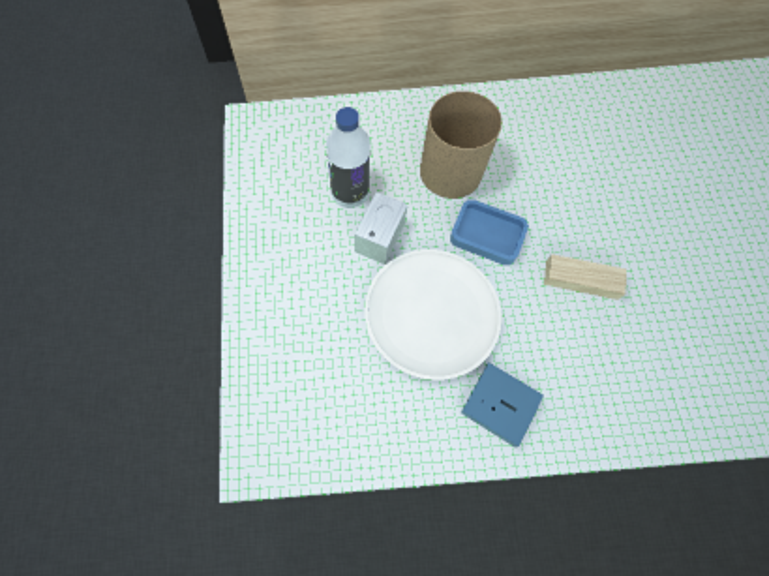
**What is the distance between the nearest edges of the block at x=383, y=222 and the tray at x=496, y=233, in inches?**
2.8

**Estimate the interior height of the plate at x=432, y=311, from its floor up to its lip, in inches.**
0.6

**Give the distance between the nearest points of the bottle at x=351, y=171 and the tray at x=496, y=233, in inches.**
5.5

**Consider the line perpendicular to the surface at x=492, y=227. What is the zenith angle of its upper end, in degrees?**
2

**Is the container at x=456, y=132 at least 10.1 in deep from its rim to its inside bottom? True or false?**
False

